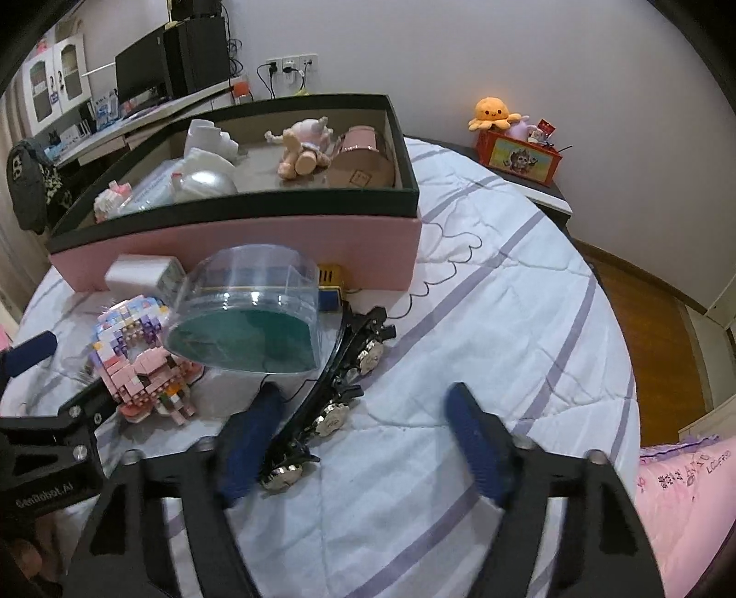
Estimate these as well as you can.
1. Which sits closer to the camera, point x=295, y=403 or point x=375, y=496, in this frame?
point x=375, y=496
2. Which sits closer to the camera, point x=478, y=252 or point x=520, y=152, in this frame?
point x=478, y=252
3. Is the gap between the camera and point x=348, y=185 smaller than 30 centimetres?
yes
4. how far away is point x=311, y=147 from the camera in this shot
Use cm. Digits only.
19.3
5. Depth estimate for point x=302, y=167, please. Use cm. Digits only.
19.4
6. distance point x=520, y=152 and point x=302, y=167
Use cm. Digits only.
104.3
